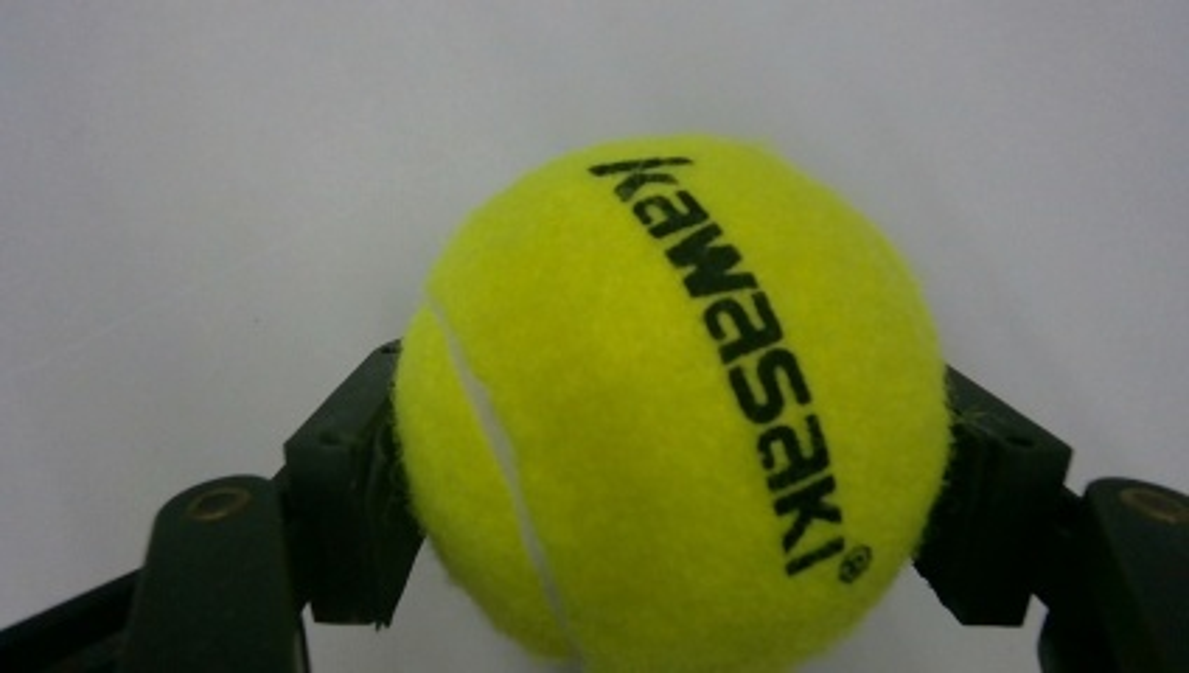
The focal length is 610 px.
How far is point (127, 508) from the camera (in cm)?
12.6
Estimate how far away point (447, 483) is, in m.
0.06
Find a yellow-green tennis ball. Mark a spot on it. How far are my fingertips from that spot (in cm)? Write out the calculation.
Where the fingertips would meet: pixel (641, 371), depth ≈ 11.2 cm
Yellow-green tennis ball: pixel (674, 416), depth ≈ 5.2 cm
Forward = object depth − fingertip depth = 5.2 − 11.2 = -6.0 cm
Right of the fingertips ≈ -0.2 cm
Down from the fingertips ≈ 0.0 cm
Total distance = √(forward² + right² + down²) = √((-6.0)² + (-0.2)² + 0.0²) = 6.0 cm
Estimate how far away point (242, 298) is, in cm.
13.4
